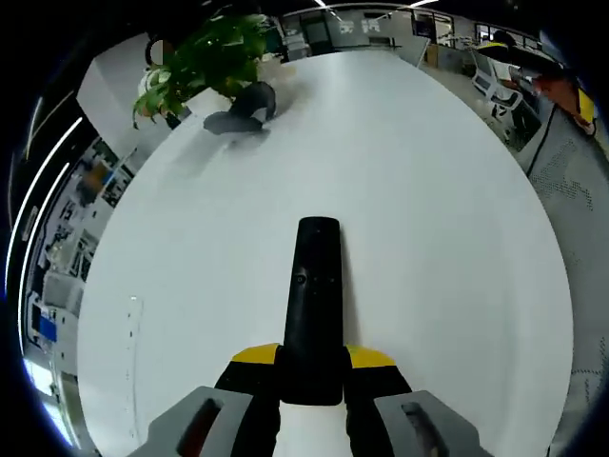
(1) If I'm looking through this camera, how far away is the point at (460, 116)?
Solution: 24.5cm.
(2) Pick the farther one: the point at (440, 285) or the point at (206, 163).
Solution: The point at (206, 163).
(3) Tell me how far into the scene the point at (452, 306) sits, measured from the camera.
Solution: 13.1cm.
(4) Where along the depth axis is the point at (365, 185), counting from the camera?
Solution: 21.1cm.
